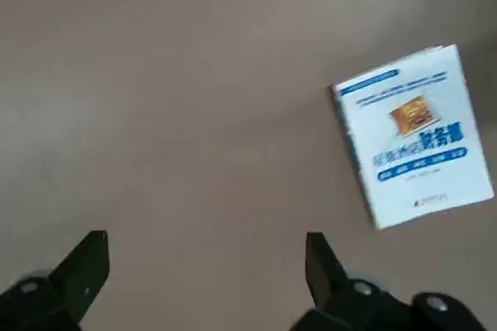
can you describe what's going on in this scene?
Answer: a white book with blue printing and a small orange-brown picture on its cover is lying on a plain grayish-brown surface, over toward the upper right. two black gripper fingers are spread apart at the bottom of the view, with nothing held between them.
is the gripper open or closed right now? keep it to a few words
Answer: it's open
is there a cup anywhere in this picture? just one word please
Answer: no
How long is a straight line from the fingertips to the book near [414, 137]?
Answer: 44.5 centimeters
